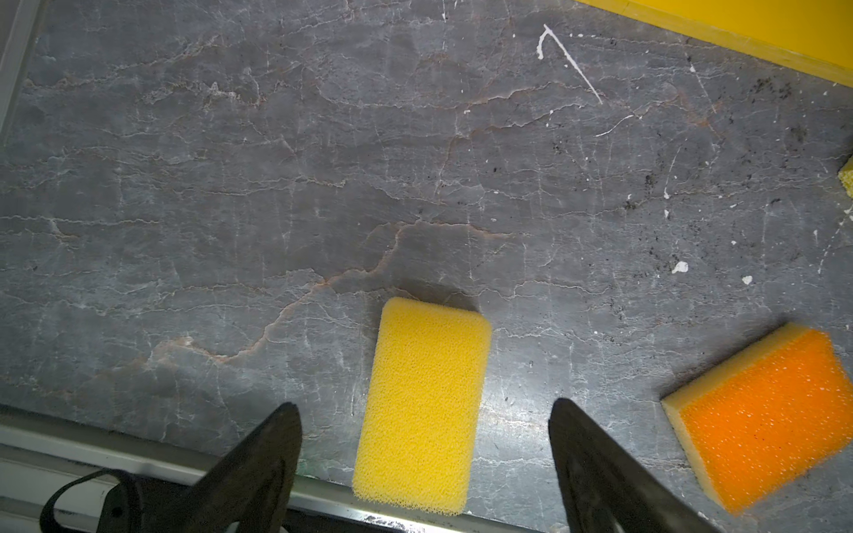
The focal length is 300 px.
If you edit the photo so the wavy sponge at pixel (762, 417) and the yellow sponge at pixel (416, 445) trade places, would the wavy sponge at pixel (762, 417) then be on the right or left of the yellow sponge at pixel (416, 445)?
left
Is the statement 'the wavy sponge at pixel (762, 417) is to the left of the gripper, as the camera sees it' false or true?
false
